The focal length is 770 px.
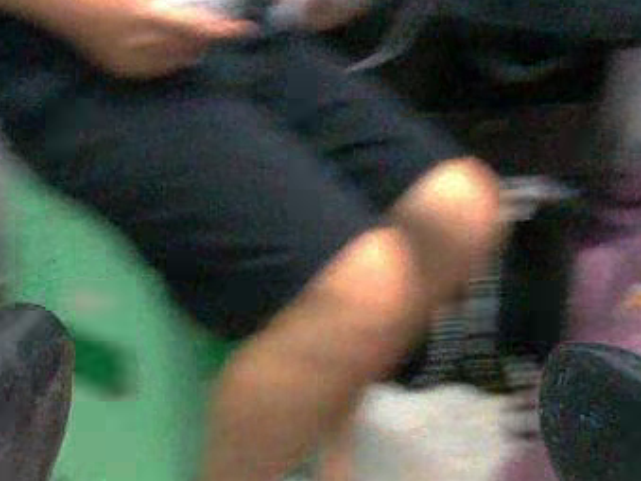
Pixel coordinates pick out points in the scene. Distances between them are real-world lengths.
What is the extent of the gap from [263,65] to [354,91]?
10.7cm

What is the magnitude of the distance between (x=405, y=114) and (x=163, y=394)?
1.413ft

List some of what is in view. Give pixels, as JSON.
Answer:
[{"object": "green stool", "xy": [99, 356]}]

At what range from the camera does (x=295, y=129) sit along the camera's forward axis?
86.1cm

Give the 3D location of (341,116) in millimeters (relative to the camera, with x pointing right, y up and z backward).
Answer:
(21, 135, -866)

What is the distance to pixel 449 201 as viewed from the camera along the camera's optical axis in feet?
2.719

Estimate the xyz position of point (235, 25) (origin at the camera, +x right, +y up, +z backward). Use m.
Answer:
(-0.082, 0.202, -0.740)

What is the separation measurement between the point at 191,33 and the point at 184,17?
0.016 meters

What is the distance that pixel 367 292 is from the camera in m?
0.706

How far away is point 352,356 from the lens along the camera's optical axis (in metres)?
0.718

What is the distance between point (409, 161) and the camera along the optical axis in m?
0.863

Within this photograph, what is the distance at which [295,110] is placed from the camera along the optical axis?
0.863 m

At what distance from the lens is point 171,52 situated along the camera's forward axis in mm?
713

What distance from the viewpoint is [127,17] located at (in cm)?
67.7
